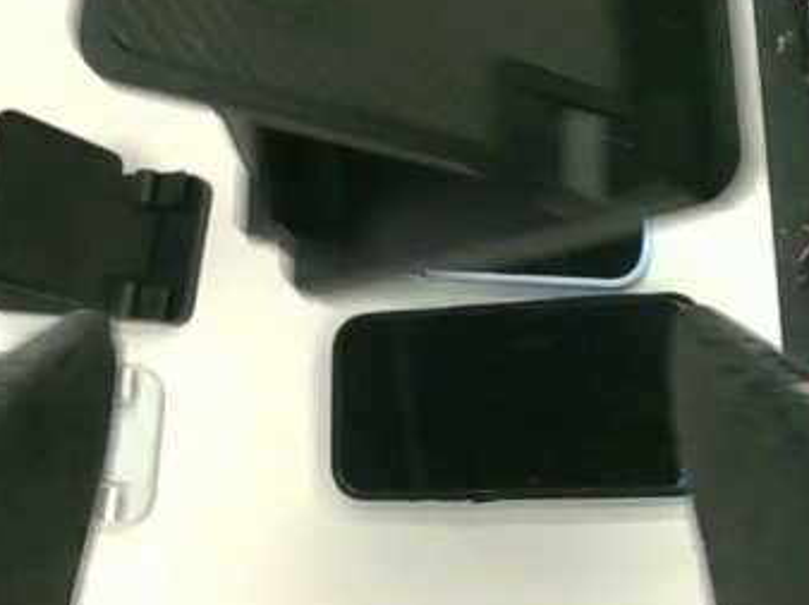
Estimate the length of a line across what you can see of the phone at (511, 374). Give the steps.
Real size: about 7.4 cm
Edges: (509, 303), (515, 497)
Size in pixels = sqrt((515 - 509)^2 + (497 - 303)^2) = 194 px
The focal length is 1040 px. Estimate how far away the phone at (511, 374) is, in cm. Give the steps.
Distance = focal length * real size / size in pixels = 1040 * 7.4 / 194 = 39.7 cm
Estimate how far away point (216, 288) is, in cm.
46.8
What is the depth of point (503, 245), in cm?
19.1
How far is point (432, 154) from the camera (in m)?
0.162
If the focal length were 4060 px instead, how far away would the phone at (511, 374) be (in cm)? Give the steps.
Distance = focal length * real size / size in pixels = 4060 * 7.4 / 194 = 154.9 cm
